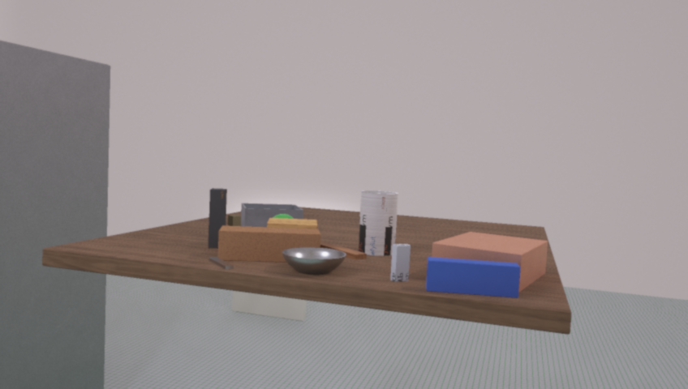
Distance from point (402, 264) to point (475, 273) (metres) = 0.11
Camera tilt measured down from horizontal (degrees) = 4
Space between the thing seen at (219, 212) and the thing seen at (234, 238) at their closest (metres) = 0.05
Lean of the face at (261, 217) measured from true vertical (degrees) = 0
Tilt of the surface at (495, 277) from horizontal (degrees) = 90
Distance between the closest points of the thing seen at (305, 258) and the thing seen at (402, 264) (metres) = 0.07
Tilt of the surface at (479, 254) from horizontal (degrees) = 89
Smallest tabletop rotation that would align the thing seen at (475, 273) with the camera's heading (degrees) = 84
